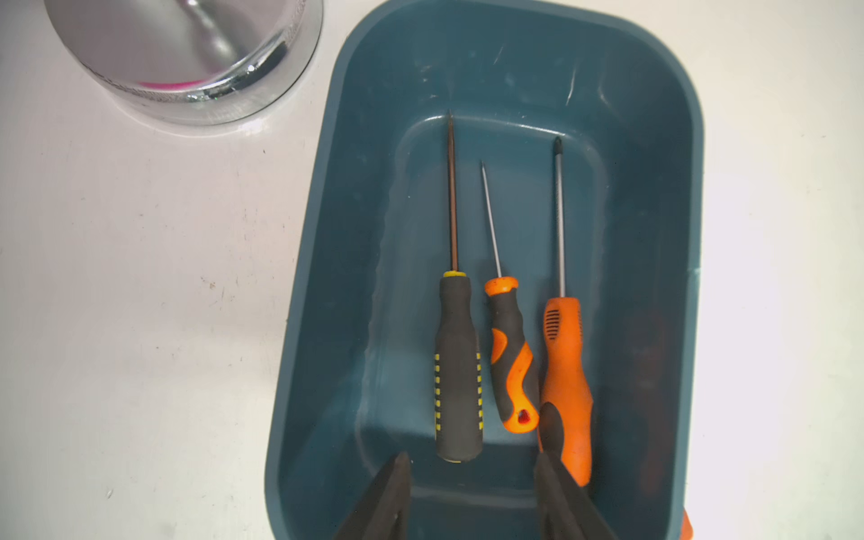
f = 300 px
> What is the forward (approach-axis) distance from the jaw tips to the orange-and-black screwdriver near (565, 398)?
approx. 5.6 centimetres
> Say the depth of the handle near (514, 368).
approx. 16.0 centimetres
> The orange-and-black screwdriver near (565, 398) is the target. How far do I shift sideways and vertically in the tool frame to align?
right by 5.9 centimetres; down by 3.4 centimetres
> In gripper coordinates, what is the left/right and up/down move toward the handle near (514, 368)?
right by 3.2 centimetres; down by 2.1 centimetres
